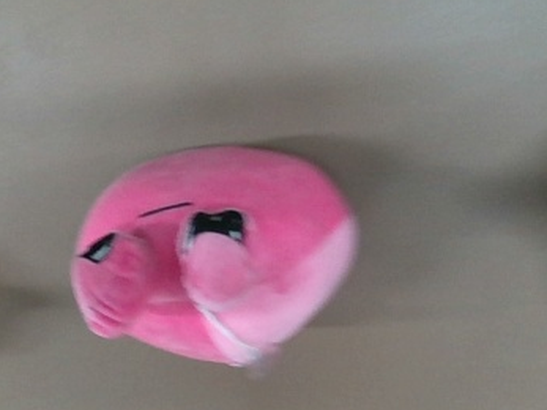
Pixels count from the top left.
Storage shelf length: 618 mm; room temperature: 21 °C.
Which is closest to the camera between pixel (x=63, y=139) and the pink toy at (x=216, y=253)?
The pink toy at (x=216, y=253).
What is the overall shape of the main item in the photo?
It has a rounded, roughly oval shape.
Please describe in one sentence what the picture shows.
The picture shows a pink plush toy with black facial markings resting on a plain greyish-beige surface.
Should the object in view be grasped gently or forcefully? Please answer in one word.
Gently
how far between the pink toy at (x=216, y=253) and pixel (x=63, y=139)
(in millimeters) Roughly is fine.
265 millimetres.
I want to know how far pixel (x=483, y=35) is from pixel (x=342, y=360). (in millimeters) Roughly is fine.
265 millimetres.
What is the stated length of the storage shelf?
The stated length of the storage shelf is 618 mm.
